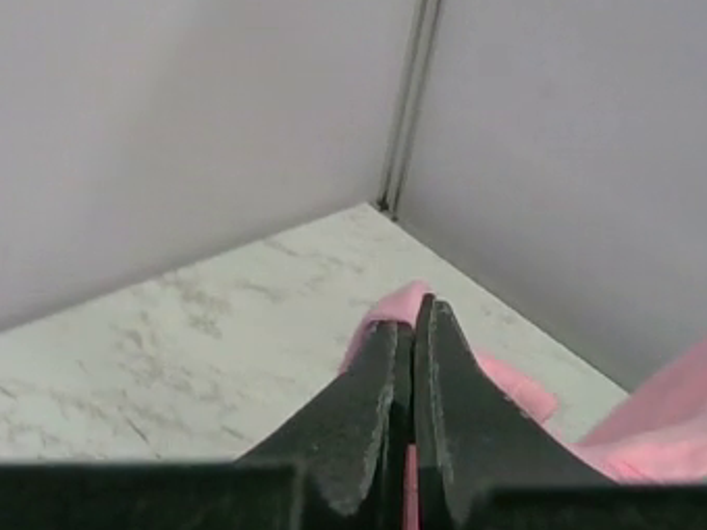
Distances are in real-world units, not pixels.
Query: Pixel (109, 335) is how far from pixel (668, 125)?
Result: 71.1 cm
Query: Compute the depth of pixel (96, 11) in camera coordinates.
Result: 82.8 cm
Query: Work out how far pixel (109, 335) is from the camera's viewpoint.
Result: 98.1 cm
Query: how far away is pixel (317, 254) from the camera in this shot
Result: 116.9 cm
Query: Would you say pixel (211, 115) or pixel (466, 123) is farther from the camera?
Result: pixel (466, 123)
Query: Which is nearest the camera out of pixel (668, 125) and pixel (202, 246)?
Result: pixel (668, 125)
